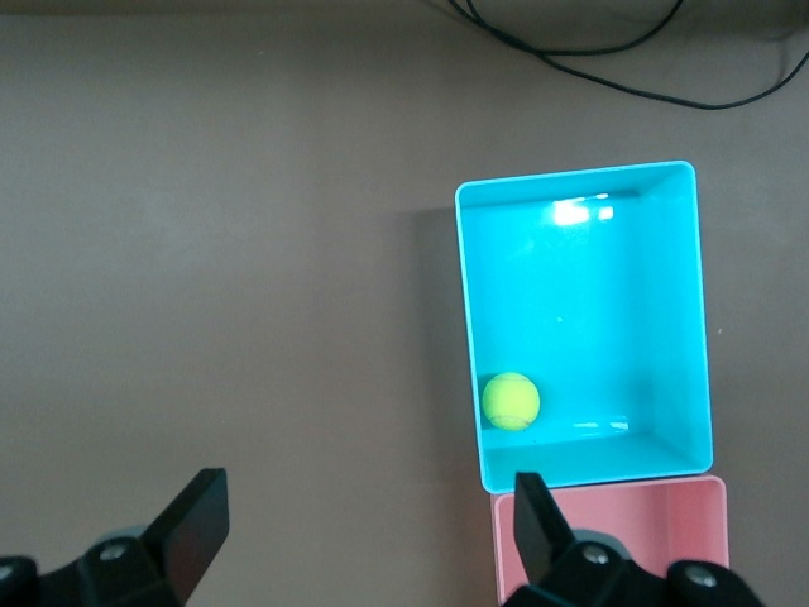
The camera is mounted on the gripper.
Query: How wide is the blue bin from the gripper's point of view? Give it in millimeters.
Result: 252 millimeters
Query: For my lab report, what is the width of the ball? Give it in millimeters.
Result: 66 millimeters
